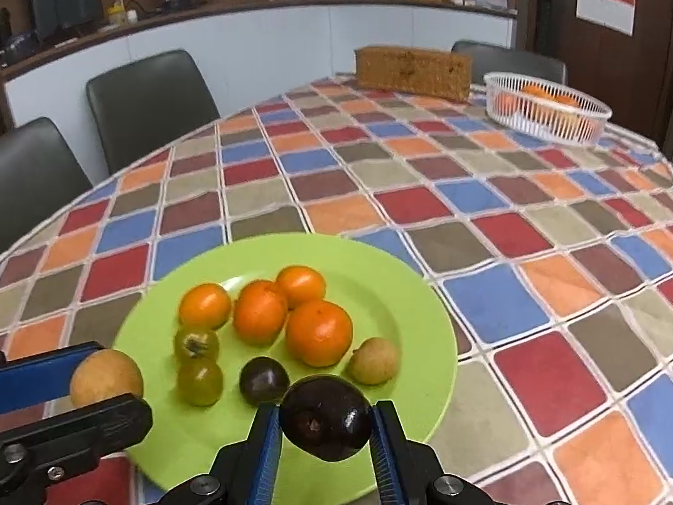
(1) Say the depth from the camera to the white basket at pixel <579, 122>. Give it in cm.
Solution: 52.1 centimetres
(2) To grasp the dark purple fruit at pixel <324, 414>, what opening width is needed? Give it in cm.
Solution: 2.9 centimetres
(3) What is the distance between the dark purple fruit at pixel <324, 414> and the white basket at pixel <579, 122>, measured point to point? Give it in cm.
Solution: 70.8 centimetres
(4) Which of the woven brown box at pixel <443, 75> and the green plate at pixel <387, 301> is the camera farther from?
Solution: The woven brown box
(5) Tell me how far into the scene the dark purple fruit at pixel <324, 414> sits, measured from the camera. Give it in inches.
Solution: 4.3 inches
